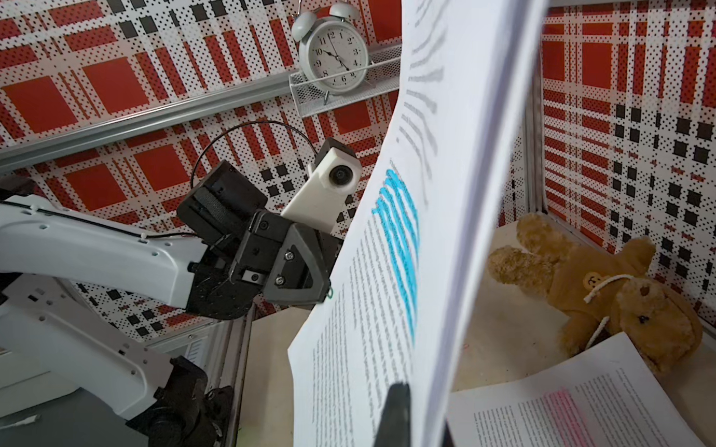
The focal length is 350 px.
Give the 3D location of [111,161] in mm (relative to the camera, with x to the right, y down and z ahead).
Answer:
(-432, -105, 695)

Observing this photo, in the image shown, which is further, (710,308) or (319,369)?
(710,308)

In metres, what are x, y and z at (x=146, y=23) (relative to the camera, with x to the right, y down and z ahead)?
(-0.331, -0.300, 0.606)

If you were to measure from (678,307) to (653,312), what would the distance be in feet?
0.112

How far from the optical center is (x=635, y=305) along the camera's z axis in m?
0.440

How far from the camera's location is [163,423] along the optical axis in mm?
491

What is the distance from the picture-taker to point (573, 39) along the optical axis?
585 mm

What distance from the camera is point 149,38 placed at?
616 mm

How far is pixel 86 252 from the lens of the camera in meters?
0.388

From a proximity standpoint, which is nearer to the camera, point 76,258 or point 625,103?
point 76,258

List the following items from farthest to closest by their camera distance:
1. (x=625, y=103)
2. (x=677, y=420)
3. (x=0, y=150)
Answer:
1. (x=0, y=150)
2. (x=625, y=103)
3. (x=677, y=420)

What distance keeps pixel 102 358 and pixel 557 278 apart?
63.4 cm

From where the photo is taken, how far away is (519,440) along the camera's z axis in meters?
0.443

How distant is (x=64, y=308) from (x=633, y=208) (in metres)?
0.850

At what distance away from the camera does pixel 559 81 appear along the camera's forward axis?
653 mm

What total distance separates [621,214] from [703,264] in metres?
0.154

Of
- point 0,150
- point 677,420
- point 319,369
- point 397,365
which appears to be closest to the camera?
point 397,365

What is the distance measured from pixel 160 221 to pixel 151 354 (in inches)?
12.56

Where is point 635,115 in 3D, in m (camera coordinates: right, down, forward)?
(0.457, -0.166, 0.509)

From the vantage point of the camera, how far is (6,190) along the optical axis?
394mm

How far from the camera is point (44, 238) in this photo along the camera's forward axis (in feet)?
1.251

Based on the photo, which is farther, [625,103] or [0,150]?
[0,150]

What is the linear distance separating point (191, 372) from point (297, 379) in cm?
37.1
